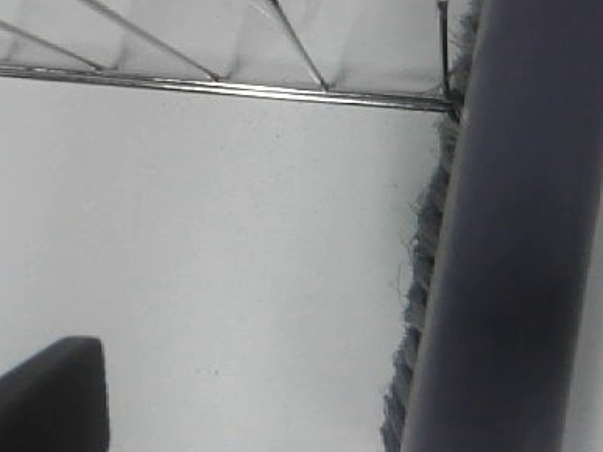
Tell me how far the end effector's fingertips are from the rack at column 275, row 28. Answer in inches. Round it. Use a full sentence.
The distance separating the rack from the fingertips is 6 in.

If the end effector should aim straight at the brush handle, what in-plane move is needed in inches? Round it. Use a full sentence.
Aiming the tool tip at the brush handle without moving forward requires 1 in to the right and 0 in up.

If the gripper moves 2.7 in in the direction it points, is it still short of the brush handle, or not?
No

